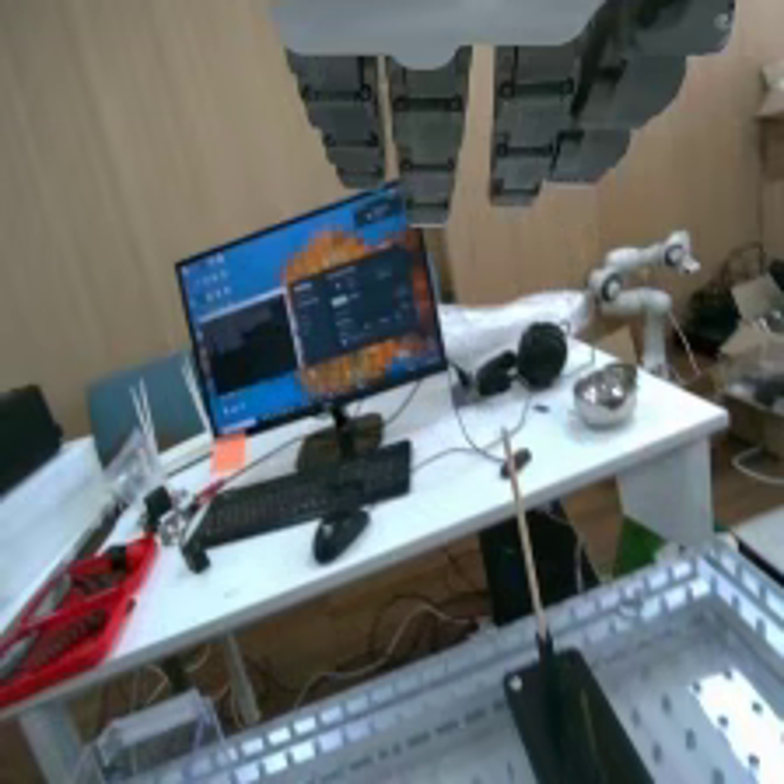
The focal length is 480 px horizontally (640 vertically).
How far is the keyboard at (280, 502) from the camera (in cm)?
95.6
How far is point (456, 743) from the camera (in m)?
0.394
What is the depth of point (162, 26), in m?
2.446
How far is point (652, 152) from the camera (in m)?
2.759
